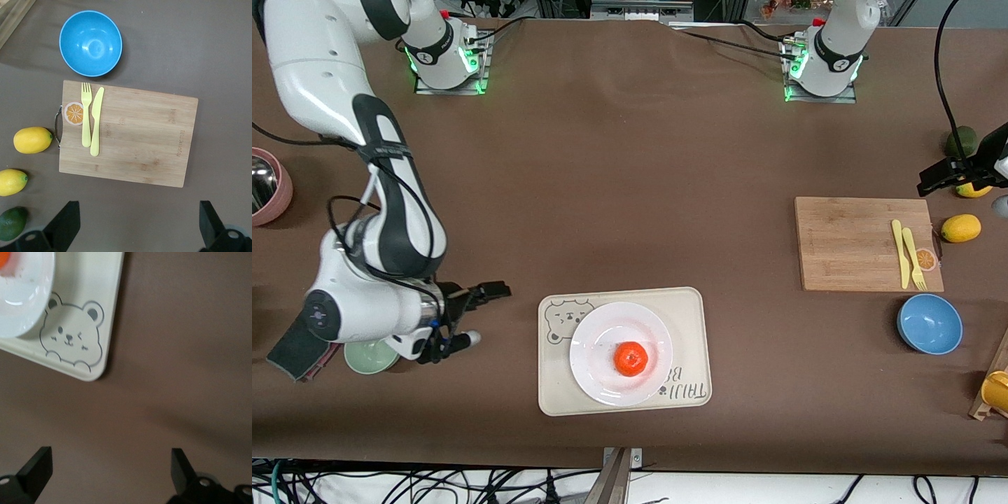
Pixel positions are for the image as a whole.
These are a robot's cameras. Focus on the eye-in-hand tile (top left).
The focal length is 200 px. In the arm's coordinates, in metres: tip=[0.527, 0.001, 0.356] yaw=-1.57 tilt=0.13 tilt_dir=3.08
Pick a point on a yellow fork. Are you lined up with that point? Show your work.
Yellow fork: pixel (86, 115)
Where the gripper would land: (149, 122)
Gap right in the image ≈ -0.153 m
Gap up in the image ≈ 0.022 m
Image right, in the arm's axes = (cos(yaw), sin(yaw)) = (cos(-1.57), sin(-1.57)) = (0.001, -1.000)
Image up, in the arm's axes = (-sin(yaw), cos(yaw)) = (1.000, 0.001)
Move = gap right × image right + gap up × image up = -0.153 × (0.001, -1.000) + 0.022 × (1.000, 0.001) = (0.022, 0.153) m
Target = tip + move = (0.527, 0.001) + (0.022, 0.153) = (0.549, 0.154) m
Distance to move = √(0.022² + 0.153²) = 0.155 m
Lined up (within 0.02 m)? 0.155 ≥ 0.02, so no
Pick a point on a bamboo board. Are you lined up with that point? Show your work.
Bamboo board: pixel (141, 136)
Where the gripper would land: (149, 122)
Gap right in the image ≈ -0.023 m
Gap up in the image ≈ -0.035 m
Image right, in the arm's axes = (cos(yaw), sin(yaw)) = (cos(-1.57), sin(-1.57)) = (0.001, -1.000)
Image up, in the arm's axes = (-sin(yaw), cos(yaw)) = (1.000, 0.001)
Move = gap right × image right + gap up × image up = -0.023 × (0.001, -1.000) + (-0.035) × (1.000, 0.001) = (-0.035, 0.023) m
Target = tip + move = (0.527, 0.001) + (-0.035, 0.023) = (0.492, 0.024) m
Distance to move = √((-0.035)² + 0.023²) = 0.042 m
Lined up (within 0.02 m)? 0.042 ≥ 0.02, so no
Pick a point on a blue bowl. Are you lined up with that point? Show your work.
Blue bowl: pixel (91, 41)
Where the gripper would land: (149, 122)
Gap right in the image ≈ -0.133 m
Gap up in the image ≈ 0.193 m
Image right, in the arm's axes = (cos(yaw), sin(yaw)) = (cos(-1.57), sin(-1.57)) = (0.001, -1.000)
Image up, in the arm's axes = (-sin(yaw), cos(yaw)) = (1.000, 0.001)
Move = gap right × image right + gap up × image up = -0.133 × (0.001, -1.000) + 0.193 × (1.000, 0.001) = (0.193, 0.133) m
Target = tip + move = (0.527, 0.001) + (0.193, 0.133) = (0.720, 0.134) m
Distance to move = √(0.193² + 0.133²) = 0.234 m
Lined up (within 0.02 m)? 0.234 ≥ 0.02, so no
